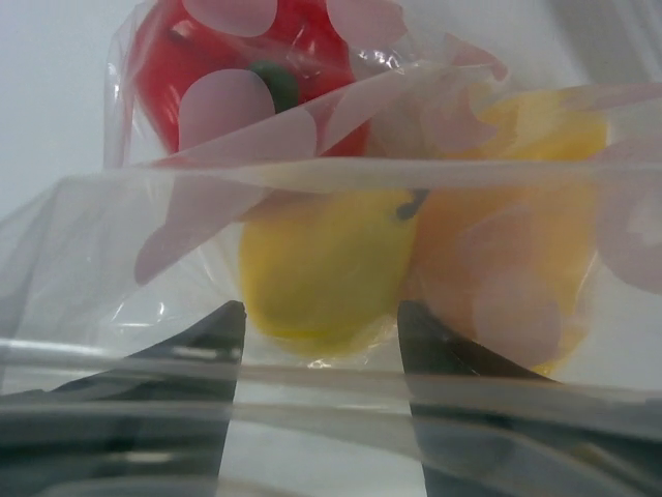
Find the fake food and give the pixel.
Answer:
(321, 269)

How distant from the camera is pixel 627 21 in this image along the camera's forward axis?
14.0cm

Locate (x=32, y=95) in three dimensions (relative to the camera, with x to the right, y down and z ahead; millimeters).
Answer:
(-207, -109, 278)

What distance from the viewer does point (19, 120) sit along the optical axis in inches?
11.48

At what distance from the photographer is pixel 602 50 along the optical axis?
0.14 meters

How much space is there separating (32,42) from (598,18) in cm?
32.3

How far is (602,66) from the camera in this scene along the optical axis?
0.480ft

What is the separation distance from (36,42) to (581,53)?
1.035 ft

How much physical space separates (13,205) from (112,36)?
0.576 feet

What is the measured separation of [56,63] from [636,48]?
1.033 feet

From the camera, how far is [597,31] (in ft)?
0.47

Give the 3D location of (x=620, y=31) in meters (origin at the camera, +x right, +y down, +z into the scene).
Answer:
(0.102, -0.078, 0.142)

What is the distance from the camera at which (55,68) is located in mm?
263

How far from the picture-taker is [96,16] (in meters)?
0.24

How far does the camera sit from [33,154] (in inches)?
11.56
